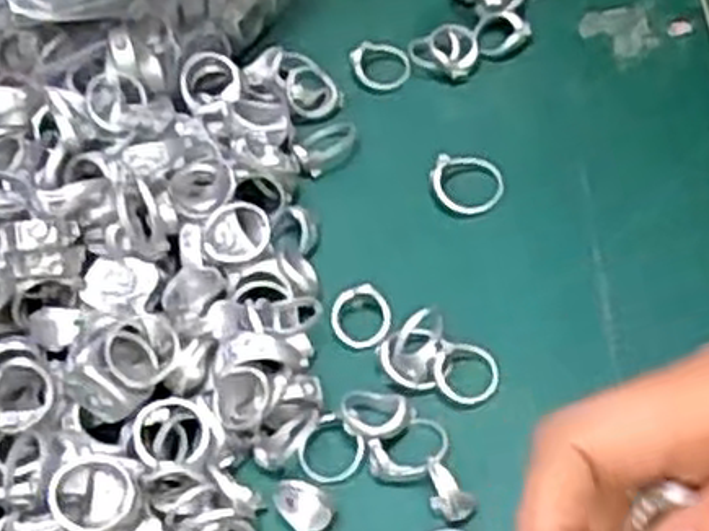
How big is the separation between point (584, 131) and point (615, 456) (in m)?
0.23

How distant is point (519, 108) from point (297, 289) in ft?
0.40

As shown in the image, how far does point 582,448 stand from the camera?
21.9cm

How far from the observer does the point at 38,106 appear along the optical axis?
0.44 m

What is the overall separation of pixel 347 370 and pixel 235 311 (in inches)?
1.67

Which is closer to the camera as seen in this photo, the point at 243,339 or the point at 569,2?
the point at 243,339

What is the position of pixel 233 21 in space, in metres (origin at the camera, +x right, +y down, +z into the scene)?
(-0.048, -0.102, 0.492)

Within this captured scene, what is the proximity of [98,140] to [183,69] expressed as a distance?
0.195 ft

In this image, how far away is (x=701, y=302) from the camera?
377mm

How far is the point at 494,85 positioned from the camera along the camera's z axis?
0.46 m

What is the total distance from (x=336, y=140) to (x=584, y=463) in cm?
25.5

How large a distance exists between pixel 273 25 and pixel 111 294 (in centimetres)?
16.5

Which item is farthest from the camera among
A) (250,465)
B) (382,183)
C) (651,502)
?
(382,183)

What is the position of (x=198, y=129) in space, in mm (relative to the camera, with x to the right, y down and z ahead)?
(-57, -51, 445)

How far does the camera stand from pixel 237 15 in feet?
1.61

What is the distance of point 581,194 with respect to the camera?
41.1 cm

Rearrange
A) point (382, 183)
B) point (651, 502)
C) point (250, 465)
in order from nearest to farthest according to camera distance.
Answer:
point (651, 502) → point (250, 465) → point (382, 183)

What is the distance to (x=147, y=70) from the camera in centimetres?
45.9

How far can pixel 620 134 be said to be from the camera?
0.42 m

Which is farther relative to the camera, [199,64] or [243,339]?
[199,64]

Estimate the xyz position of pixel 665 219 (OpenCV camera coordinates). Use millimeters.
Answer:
(113, -17, 398)

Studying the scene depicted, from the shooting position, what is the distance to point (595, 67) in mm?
452

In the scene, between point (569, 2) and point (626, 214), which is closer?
point (626, 214)
